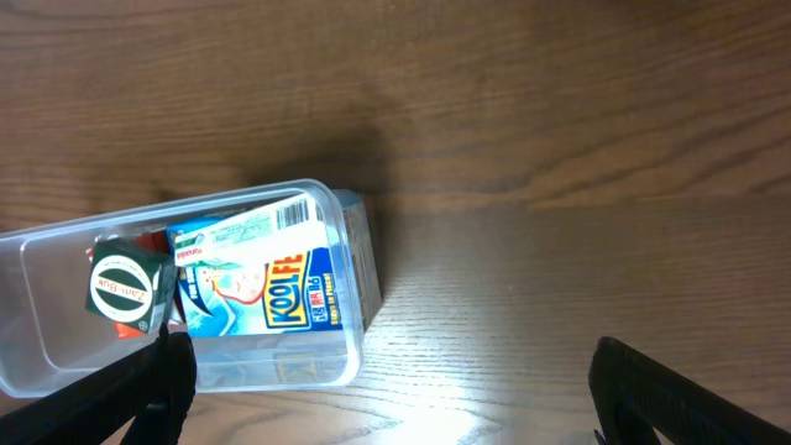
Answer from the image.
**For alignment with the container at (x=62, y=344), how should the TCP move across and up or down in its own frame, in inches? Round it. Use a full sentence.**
The sideways and vertical offset from the gripper's axis to the container at (x=62, y=344) is 12 inches left and 7 inches down.

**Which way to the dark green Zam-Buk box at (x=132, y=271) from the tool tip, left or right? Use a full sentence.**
For alignment with the dark green Zam-Buk box at (x=132, y=271), the direction of travel is left.

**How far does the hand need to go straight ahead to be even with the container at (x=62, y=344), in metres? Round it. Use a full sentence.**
Along the tool axis, the container at (x=62, y=344) sits beyond the tool tip by 0.21 metres.

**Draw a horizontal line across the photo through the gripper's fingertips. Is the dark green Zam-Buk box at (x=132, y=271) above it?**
Yes.

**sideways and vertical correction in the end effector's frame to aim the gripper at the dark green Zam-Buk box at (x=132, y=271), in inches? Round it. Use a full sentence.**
In gripper coordinates, pointing the fingers straight at the dark green Zam-Buk box at (x=132, y=271) calls for a shift of 8 inches left and 4 inches down.

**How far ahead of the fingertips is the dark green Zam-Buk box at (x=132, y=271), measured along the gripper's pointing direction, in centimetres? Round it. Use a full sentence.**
Ignoring sideways offset, the dark green Zam-Buk box at (x=132, y=271) is ahead of the fingertips along the gripper's pointing direction by 20 centimetres.

